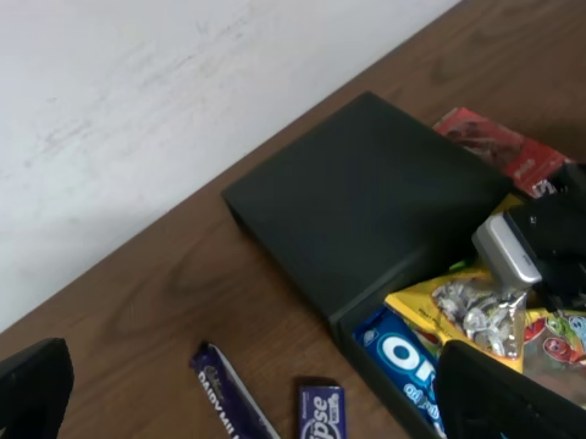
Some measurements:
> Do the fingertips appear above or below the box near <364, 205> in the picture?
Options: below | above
below
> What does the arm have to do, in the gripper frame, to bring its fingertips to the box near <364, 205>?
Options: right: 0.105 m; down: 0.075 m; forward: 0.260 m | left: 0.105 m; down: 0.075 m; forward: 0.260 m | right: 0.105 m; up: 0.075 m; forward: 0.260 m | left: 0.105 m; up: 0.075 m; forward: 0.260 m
right: 0.105 m; down: 0.075 m; forward: 0.260 m
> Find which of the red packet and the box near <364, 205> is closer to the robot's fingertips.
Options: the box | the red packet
the box
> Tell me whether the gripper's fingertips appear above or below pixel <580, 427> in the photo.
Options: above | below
above
